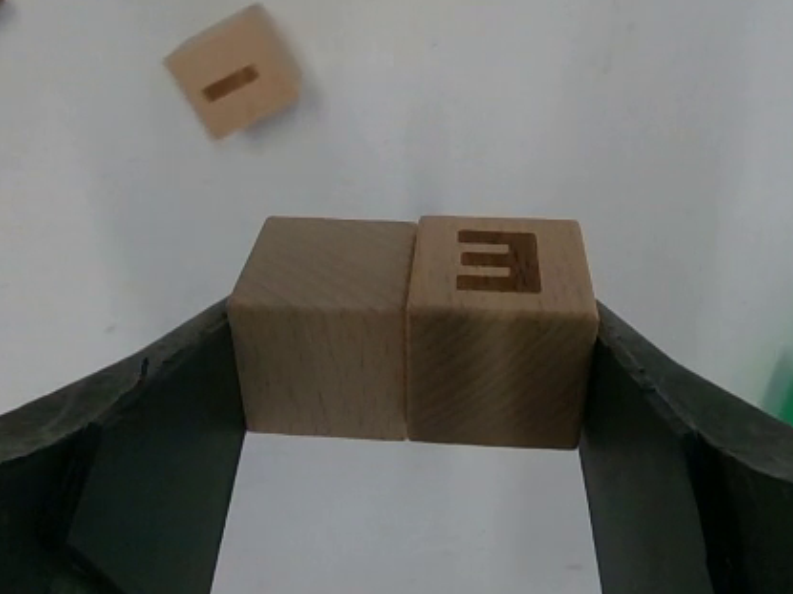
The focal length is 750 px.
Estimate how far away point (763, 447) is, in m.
0.074
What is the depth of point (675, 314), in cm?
32.0
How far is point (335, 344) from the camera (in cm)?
12.8
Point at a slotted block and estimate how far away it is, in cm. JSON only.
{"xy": [235, 71], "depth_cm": 23.2}
